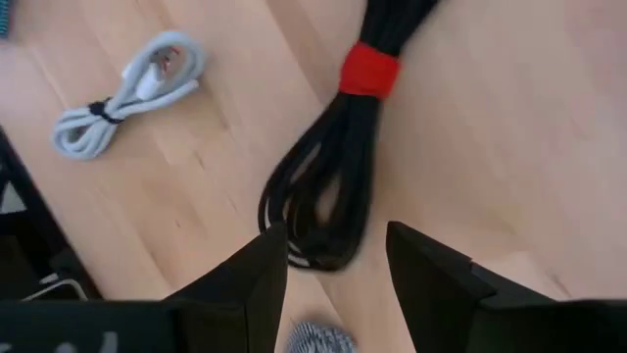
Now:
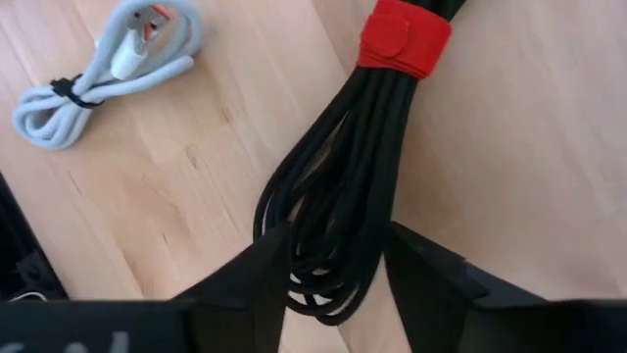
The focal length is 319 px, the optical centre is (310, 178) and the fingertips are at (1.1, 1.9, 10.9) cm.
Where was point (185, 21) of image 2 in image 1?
[191, 53]
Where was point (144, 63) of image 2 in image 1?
[161, 86]
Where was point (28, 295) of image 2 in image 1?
[60, 285]
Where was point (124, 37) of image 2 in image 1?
[147, 69]
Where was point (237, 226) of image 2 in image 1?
[240, 213]
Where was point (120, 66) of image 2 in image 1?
[143, 90]
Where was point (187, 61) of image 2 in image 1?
[194, 83]
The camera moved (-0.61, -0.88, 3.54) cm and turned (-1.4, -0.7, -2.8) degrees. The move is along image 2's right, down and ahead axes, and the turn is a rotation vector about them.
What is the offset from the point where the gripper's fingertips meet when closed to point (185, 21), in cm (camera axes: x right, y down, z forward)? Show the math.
Match in image 1: (191, 53)
Lens distortion: small
Corrected for the turn = (191, 53) rotated by (1.4, 0.7, 2.8) degrees = (201, 39)
Parallax in y = 39 - 21 = 18 px
Pixels from centre = 39 - 178 = -139 px
Depth = (focal length * move down - pixels from centre * move ahead) / parallax = (319 * (-0.88) - (-139) * 3.54) / 18 = (-280.72 - (-492.06)) / 18 = 211.34 / 18 = 11.7 cm
Right of the camera = (x - centre x) * depth / focal length = (185 - 310) * 11.7 / 319 = -4.6 cm
Down from the camera = (y - centre y) * depth / focal length = (21 - 178) * 11.7 / 319 = -5.8 cm
From the fingertips = (right, down, depth) - fingertips = (-4.6, -5.8, 11.7) - (1.1, 1.9, 10.9) = (-5.7, -7.7, 0.8) cm
Between the fingers? no
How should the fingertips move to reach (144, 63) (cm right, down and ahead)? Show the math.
Match in image 1: (161, 86)
Lens distortion: small
Corrected for the turn = (161, 86) rotated by (1.4, 0.7, 2.8) degrees = (169, 71)
Parallax in x = 169 - 144 = 25 px
Pixels from centre = 169 - 310 = -141 px
Depth = (focal length * move right - pixels from centre * move ahead) / parallax = (319 * (-0.61) - (-141) * 3.54) / 25 = (-194.59 - (-499.14)) / 25 = 304.55 / 25 = 12.2 cm
Right of the camera = (x - centre x) * depth / focal length = (144 - 310) * 12.2 / 319 = -6.3 cm
Down from the camera = (y - centre y) * depth / focal length = (63 - 178) * 12.2 / 319 = -4.4 cm
From the fingertips = (right, down, depth) - fingertips = (-6.3, -4.4, 12.2) - (1.1, 1.9, 10.9) = (-7.4, -6.3, 1.3) cm
Between the fingers? no
